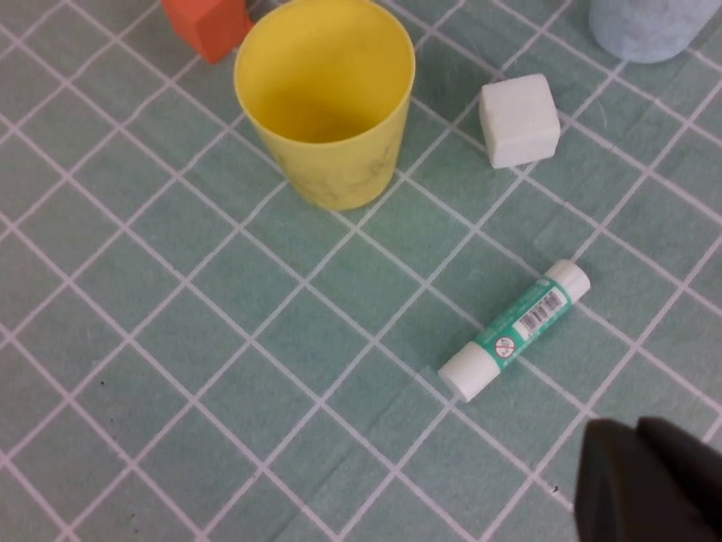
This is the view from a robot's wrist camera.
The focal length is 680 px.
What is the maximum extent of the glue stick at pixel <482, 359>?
close to 0.085 metres

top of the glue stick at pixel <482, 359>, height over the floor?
It reaches 0.021 metres.

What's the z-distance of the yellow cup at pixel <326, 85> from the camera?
Its depth is about 0.355 metres.

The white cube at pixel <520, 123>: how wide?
Roughly 0.037 metres.

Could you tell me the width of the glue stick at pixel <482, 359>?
About 0.018 metres, judging by the image.

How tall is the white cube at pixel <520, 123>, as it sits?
It stands 0.029 metres high.

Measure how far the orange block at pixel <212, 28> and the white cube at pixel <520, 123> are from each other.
approx 0.180 metres

